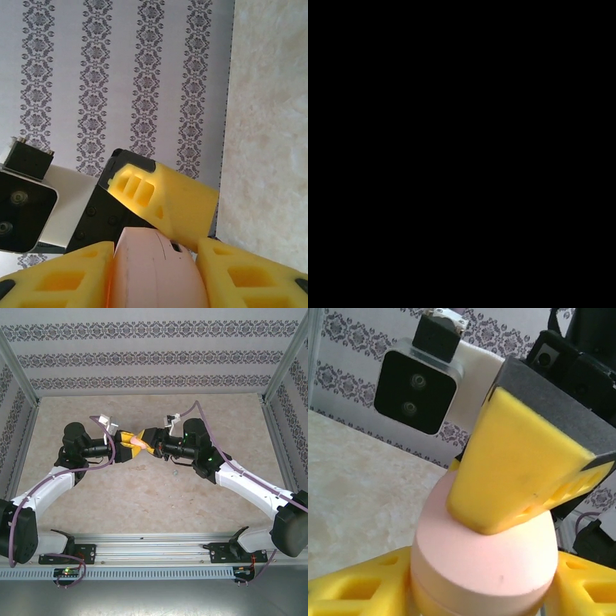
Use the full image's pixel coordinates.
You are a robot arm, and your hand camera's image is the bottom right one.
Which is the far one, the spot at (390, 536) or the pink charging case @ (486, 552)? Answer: the spot at (390, 536)
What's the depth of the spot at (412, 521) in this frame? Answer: 527 mm
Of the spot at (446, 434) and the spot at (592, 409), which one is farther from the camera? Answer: the spot at (446, 434)
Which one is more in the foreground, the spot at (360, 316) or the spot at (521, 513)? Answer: the spot at (521, 513)
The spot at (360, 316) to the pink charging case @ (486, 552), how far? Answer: 773 mm
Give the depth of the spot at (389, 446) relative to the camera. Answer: 727 mm
